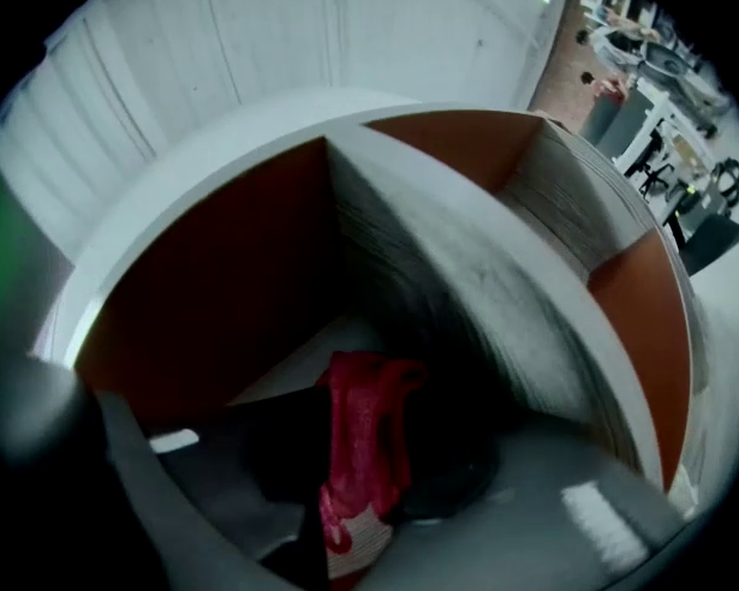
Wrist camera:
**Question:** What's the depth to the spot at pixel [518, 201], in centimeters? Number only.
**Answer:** 23

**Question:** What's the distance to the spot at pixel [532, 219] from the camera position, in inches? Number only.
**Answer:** 9

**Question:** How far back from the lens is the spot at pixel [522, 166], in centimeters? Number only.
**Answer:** 19

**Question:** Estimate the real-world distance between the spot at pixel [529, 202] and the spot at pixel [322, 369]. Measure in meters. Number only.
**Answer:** 0.37

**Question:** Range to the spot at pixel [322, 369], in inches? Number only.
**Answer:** 6

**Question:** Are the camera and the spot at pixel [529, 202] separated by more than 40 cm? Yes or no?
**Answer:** No.

